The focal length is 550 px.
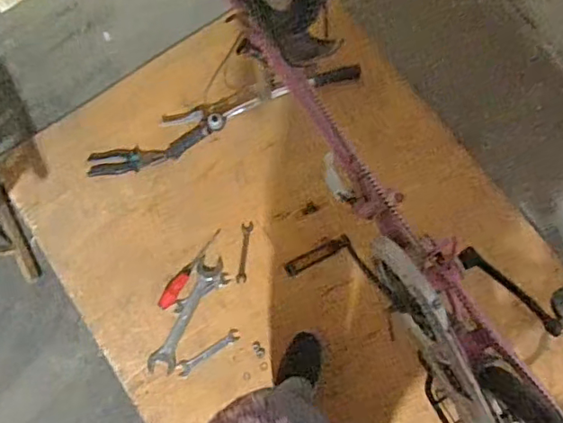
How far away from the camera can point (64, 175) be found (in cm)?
133.7

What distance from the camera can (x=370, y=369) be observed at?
3.833ft

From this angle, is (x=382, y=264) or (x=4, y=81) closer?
(x=382, y=264)

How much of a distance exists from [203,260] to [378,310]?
0.412m

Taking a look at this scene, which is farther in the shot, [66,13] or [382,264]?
[66,13]

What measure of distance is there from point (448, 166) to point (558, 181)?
26.6 cm

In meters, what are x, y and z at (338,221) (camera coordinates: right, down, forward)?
(0.131, 0.024, 1.269)

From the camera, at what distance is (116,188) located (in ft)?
4.372

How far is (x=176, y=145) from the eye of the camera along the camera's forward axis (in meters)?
1.362

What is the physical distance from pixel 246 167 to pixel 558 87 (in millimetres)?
780

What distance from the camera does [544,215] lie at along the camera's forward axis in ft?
4.302

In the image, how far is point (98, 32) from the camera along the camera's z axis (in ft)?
4.810

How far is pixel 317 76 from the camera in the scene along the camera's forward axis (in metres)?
1.412

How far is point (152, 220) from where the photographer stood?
1302mm

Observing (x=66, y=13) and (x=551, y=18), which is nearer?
(x=551, y=18)

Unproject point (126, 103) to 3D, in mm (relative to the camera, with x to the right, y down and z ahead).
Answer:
(-391, -271, 1390)

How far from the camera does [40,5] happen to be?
59.32 inches

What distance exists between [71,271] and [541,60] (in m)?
1.238

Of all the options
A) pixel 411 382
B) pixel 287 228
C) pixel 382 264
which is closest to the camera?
pixel 382 264

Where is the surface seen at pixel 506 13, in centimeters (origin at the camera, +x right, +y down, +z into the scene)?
(56.8, -50.0, 139.1)

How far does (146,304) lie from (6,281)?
1.113ft

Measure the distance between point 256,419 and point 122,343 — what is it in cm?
60.9

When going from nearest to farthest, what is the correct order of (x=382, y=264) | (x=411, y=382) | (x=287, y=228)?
(x=382, y=264)
(x=411, y=382)
(x=287, y=228)
